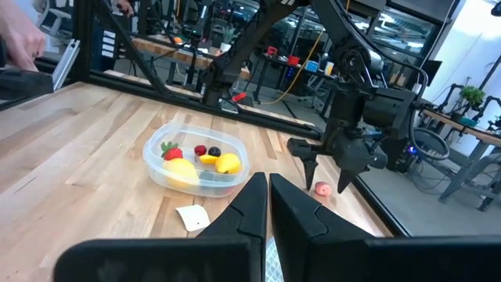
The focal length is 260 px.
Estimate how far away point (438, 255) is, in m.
0.035
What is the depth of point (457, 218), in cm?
250.6
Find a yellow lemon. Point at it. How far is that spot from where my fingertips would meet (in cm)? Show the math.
Where the fingertips would meet: pixel (273, 184), depth ≈ 10.9 cm
Yellow lemon: pixel (183, 179), depth ≈ 37.3 cm
Ahead = object depth - fingertip depth = 37.3 - 10.9 = 26.4 cm
Right of the fingertips ≈ -10.5 cm
Down from the fingertips ≈ 3.9 cm
Straight-line distance = sqrt(ahead^2 + right^2 + down^2) = sqrt(26.4^2 + (-10.5)^2 + 3.9^2) = 28.7 cm
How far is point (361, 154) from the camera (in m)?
0.426
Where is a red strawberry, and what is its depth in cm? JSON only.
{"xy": [200, 149], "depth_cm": 49.7}
